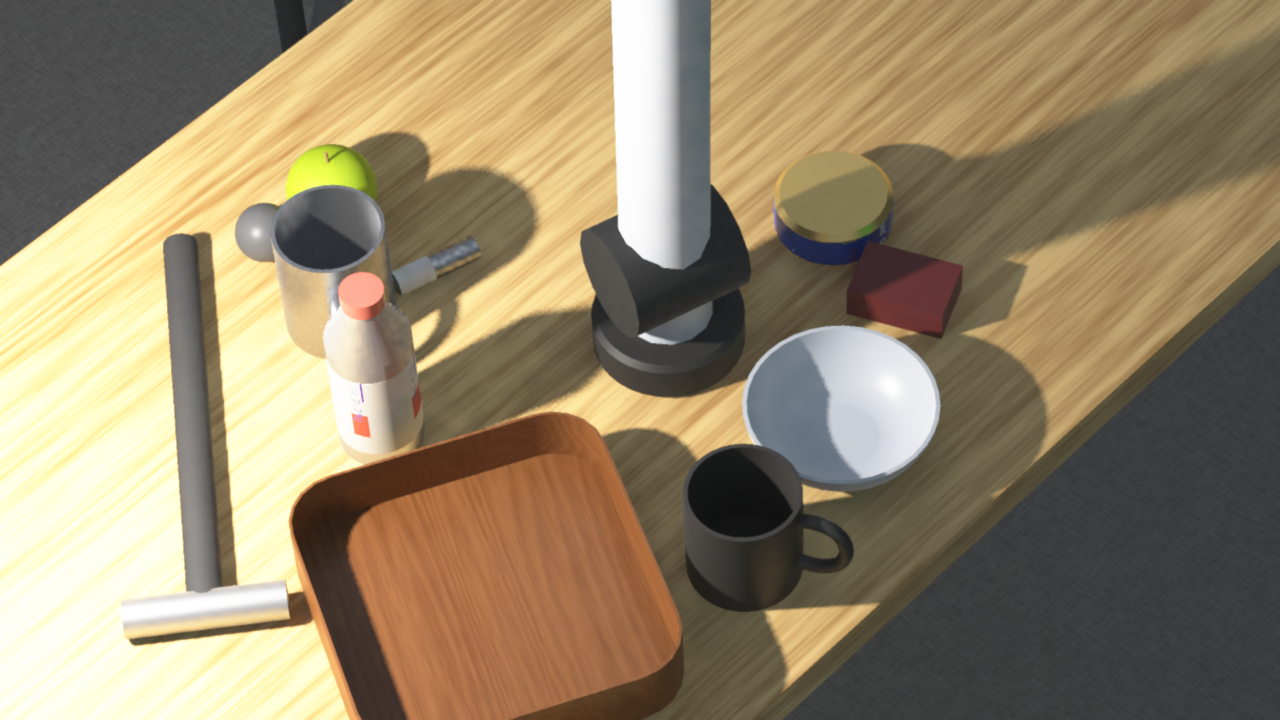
[request] will need to grip the bottle, how wide is it
(in m)
[reply] Roughly 0.06 m
[request] Edge to edge, how wide is the mug at (x=750, y=529) in m?
[reply] Roughly 0.09 m
[request] To pick up the block, how wide is it across in m?
[reply] Roughly 0.07 m
[request] the can how wide
(in m)
[reply] Roughly 0.08 m
[request] Now find how far the mug at (x=750, y=529) is from the bottle at (x=373, y=373). (in m)
[reply] Roughly 0.28 m
